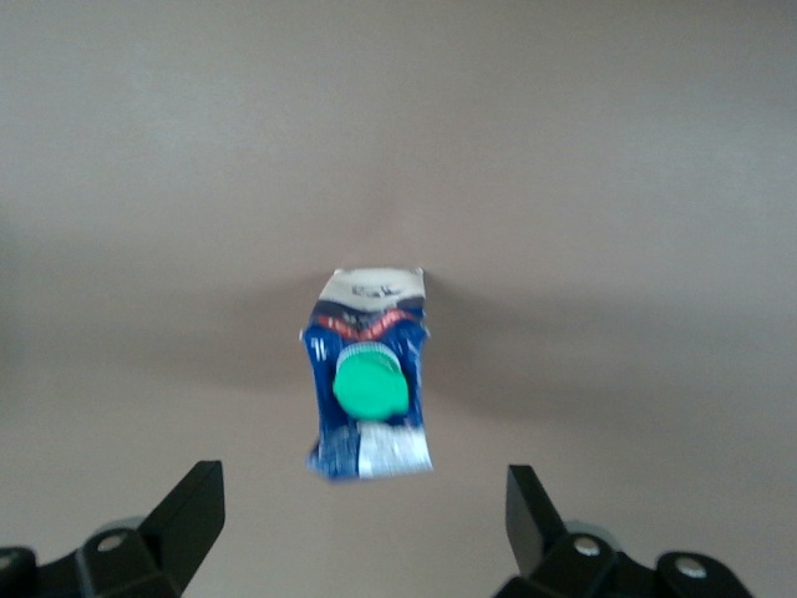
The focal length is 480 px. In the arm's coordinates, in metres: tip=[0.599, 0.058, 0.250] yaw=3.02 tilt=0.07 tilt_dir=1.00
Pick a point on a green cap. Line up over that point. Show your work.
Green cap: at (369, 386)
Going straight down, the gripper lands at: (380, 405)
Offset right in the picture ~ -0.005 m
Offset up in the picture ~ 0.009 m
Picture right, in the arm's axes = (cos(yaw), sin(yaw)) = (cos(3.02), sin(3.02)) = (-0.993, 0.121)
Picture up, in the arm's axes = (-sin(yaw), cos(yaw)) = (-0.121, -0.993)
Move = offset right * picture right + offset up * picture up = -0.005 * (-0.993, 0.121) + 0.009 * (-0.121, -0.993) = (0.004, -0.010) m
New position = tip + move = (0.599, 0.058) + (0.004, -0.010) = (0.603, 0.048) m
Distance to move = sqrt(0.004**2 + (-0.010)**2) = 0.011 m
Lined up before the move (within 0.02 m)? 0.011 < 0.02, so yes
